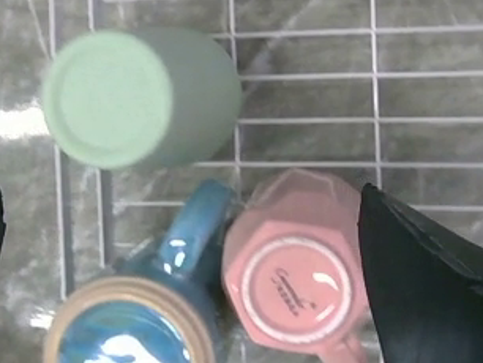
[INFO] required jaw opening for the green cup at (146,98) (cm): 6
